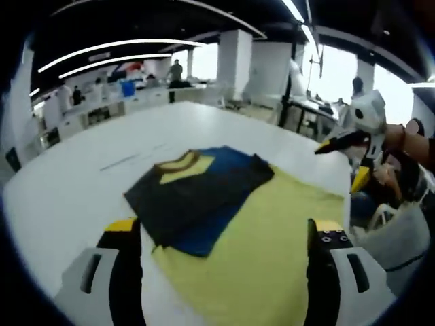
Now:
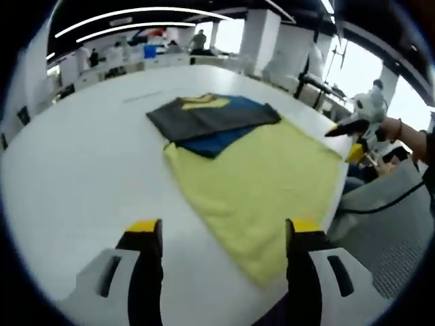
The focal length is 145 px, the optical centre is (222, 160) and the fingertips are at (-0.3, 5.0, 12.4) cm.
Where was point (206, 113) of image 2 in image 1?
[189, 187]
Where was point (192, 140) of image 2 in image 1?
[179, 233]
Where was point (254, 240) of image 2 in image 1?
out of view
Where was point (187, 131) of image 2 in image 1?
[172, 220]
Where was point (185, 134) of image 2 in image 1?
[171, 226]
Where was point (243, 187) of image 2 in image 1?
[243, 284]
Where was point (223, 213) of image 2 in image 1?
[226, 322]
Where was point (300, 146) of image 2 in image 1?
[299, 204]
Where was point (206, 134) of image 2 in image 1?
[194, 221]
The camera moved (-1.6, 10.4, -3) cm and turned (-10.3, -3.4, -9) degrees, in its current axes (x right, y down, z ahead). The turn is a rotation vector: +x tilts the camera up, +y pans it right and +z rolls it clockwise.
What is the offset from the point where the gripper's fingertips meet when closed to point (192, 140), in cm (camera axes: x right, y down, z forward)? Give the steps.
Match in image 1: (179, 233)
Lens distortion: too large to triangulate
Depth by eye: about 24.4 cm
Right of the camera: about -5.3 cm
Down from the camera: about -3.4 cm
Offset = (right, down, depth) - fingertips = (-5.3, -3.4, 24.4) - (-0.3, 5.0, 12.4) = (-5.0, -8.4, 12.0) cm
Between the fingers? no
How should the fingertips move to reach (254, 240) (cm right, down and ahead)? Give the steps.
Match in image 1: out of view, so can't triangulate
Depth by eye: about 14.3 cm
Right of the camera: about 3.6 cm
Down from the camera: about 9.1 cm
Offset = (right, down, depth) - fingertips = (3.6, 9.1, 14.3) - (-0.3, 5.0, 12.4) = (3.9, 4.1, 1.9) cm
Between the fingers? no
